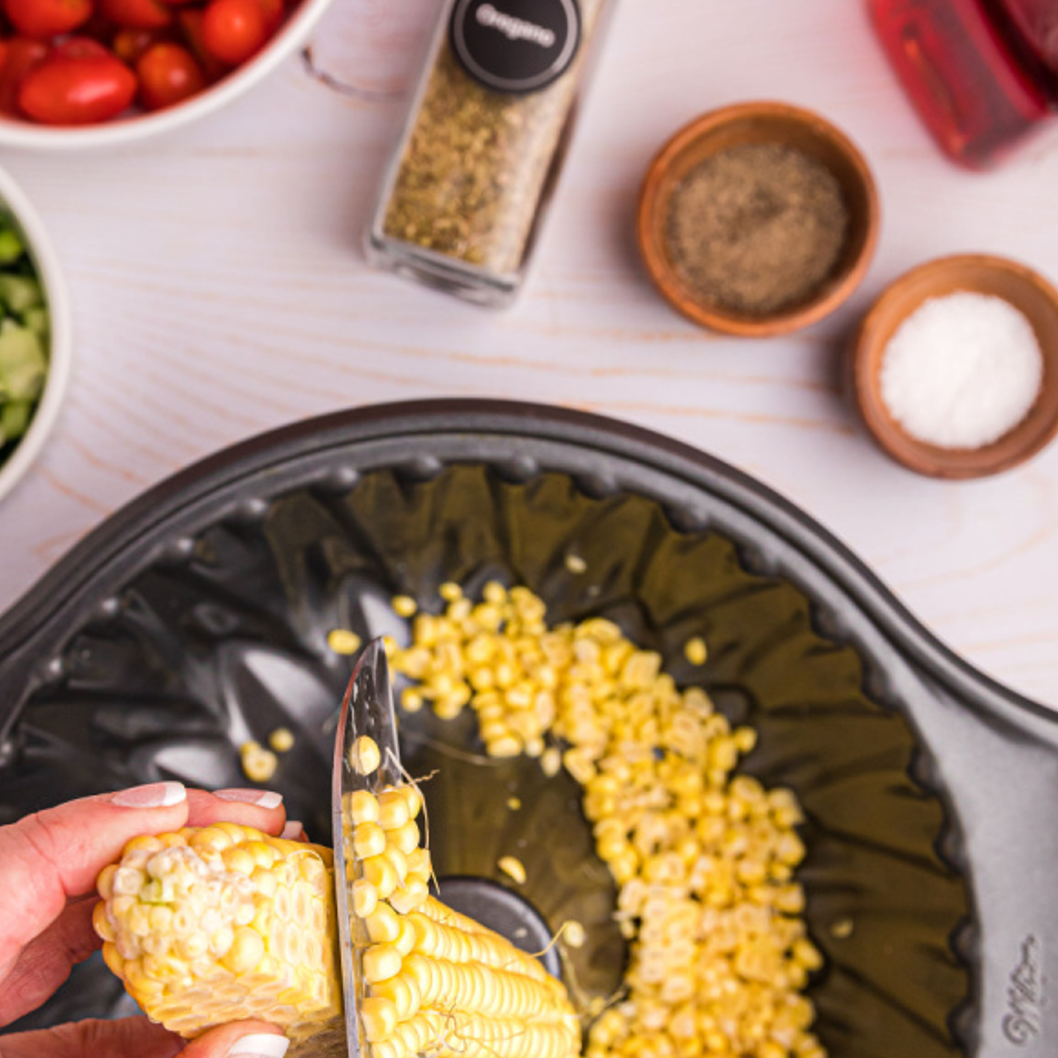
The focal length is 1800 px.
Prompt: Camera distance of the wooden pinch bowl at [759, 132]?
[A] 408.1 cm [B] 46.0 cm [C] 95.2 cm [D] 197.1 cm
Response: [B] 46.0 cm

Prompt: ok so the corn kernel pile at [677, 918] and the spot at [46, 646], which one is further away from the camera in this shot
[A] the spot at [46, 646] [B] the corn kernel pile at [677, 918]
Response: [B] the corn kernel pile at [677, 918]

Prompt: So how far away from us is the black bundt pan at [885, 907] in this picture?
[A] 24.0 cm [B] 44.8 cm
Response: [B] 44.8 cm

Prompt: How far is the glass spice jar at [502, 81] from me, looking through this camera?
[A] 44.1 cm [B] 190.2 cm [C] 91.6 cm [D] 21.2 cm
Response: [A] 44.1 cm

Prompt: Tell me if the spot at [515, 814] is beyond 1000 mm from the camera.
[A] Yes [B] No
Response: [B] No

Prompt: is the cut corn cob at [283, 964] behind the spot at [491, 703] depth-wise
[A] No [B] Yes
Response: [A] No

